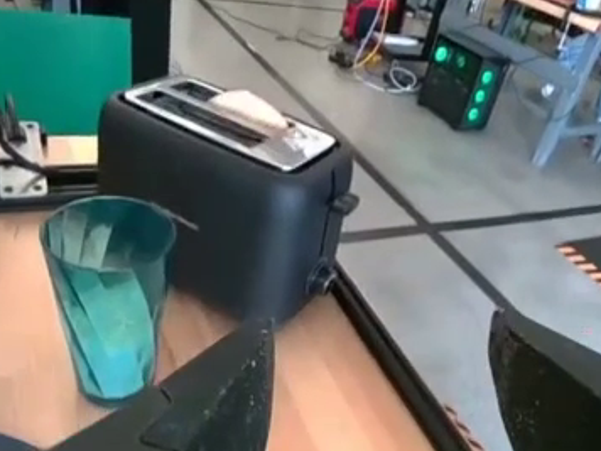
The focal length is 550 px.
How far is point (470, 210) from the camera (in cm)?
262.4
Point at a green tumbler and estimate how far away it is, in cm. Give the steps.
Position in the image: (107, 233)
Edge pixels: (108, 196), (108, 401)
Size in pixels = 401 − 196 = 205 px
Actual size ≈ 16.3 cm
Distance = focal length × actual size / size in pixels = 550 × 16.3 / 205 = 43.7 cm
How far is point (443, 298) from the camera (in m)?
2.030
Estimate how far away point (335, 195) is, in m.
0.501
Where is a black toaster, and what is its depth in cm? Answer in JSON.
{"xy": [249, 183], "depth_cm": 45.9}
